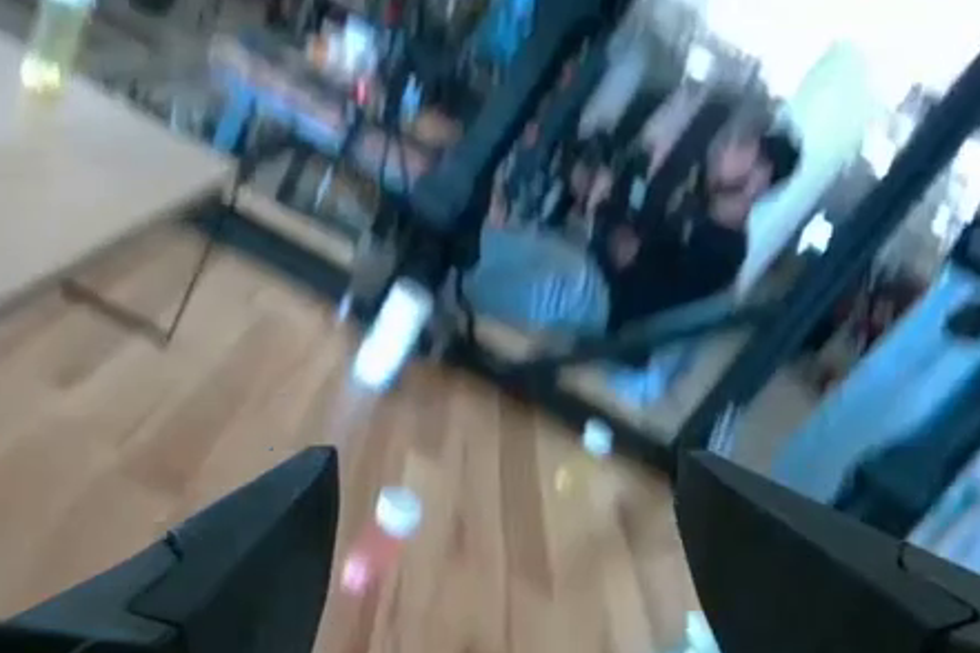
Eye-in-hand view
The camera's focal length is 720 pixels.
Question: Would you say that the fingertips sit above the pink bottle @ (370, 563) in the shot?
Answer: Yes.

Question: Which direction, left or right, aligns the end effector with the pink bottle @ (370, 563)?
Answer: left

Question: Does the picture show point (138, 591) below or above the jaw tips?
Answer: In the picture, point (138, 591) is below the jaw tips.

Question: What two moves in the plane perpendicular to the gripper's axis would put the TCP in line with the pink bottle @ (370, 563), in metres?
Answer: It's 0.066 m left and 0.220 m down in the gripper's frame.

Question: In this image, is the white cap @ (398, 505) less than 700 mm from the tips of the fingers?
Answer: Yes

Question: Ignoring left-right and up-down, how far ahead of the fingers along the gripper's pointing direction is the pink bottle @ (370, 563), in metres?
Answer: About 0.286 m along the axis.

